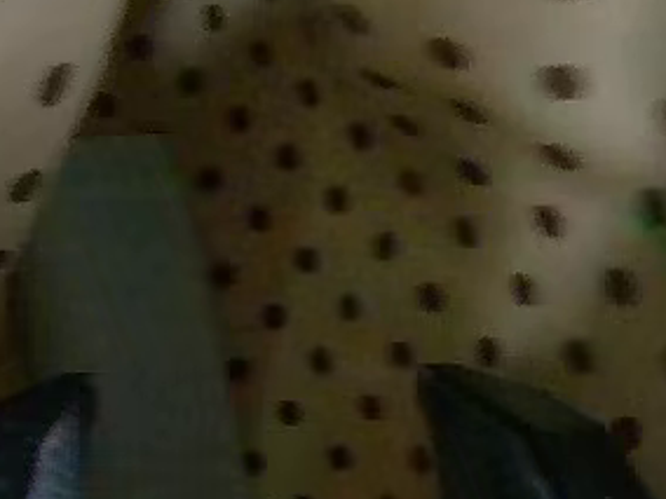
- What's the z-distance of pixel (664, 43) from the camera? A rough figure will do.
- 3 inches
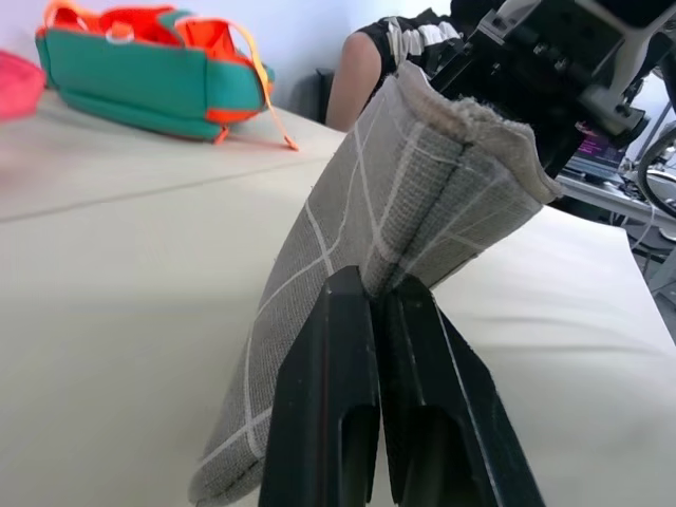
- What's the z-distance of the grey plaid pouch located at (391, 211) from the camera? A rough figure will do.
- 3 inches
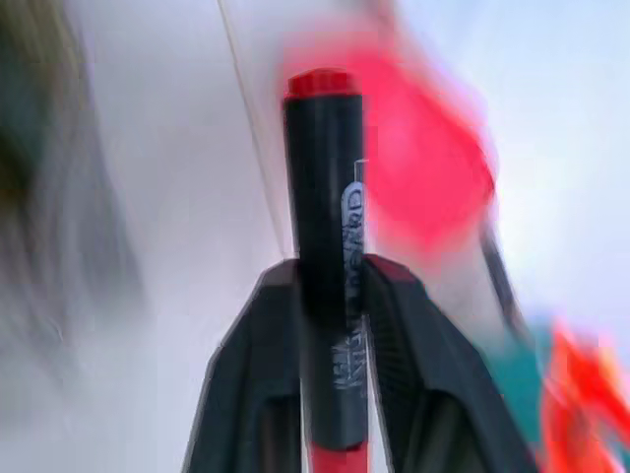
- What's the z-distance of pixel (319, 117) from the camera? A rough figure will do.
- 3 inches
